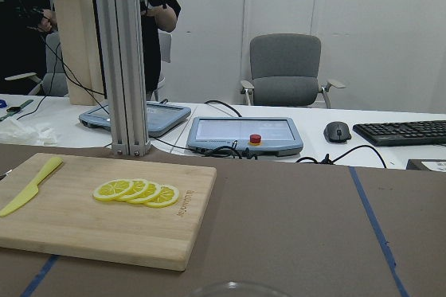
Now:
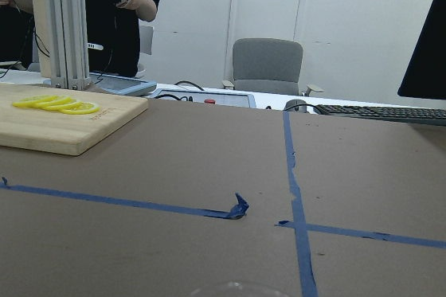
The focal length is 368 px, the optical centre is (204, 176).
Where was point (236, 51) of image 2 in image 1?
[253, 49]
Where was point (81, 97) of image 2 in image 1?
[153, 174]
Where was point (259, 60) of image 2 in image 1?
[277, 57]
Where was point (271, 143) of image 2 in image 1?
[359, 226]
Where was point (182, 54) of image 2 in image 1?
[197, 53]
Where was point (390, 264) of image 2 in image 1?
out of view
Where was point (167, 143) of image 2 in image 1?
[259, 238]
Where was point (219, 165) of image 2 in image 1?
[323, 271]
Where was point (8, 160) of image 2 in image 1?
[120, 285]
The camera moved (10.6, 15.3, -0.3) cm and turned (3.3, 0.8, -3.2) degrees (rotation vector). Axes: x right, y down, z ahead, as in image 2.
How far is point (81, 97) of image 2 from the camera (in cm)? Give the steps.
In image 1: (153, 174)
Lens distortion: small
With the camera's turn undone = (153, 174) rotated by (-3.3, -0.8, 3.2) degrees = (147, 192)
Shift in y = 192 - 97 = 95 px
Pixels from centre = 192 - 176 = 16 px
Depth = (focal length * move down - pixels from centre * move ahead) / shift = (368 * 15.3 - 16 * (-0.3)) / 95 = (5630.4 - (-4.8)) / 95 = 5635.2 / 95 = 59.3 cm
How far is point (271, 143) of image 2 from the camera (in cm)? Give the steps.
In image 1: (359, 226)
Lens distortion: small
With the camera's turn undone = (359, 226) rotated by (-3.3, -0.8, 3.2) degrees = (351, 256)
Shift in y = 256 - 143 = 113 px
Pixels from centre = 256 - 176 = 80 px
Depth = (focal length * move down - pixels from centre * move ahead) / shift = (368 * 15.3 - 80 * (-0.3)) / 113 = (5630.4 - (-24)) / 113 = 5654.4 / 113 = 50.0 cm
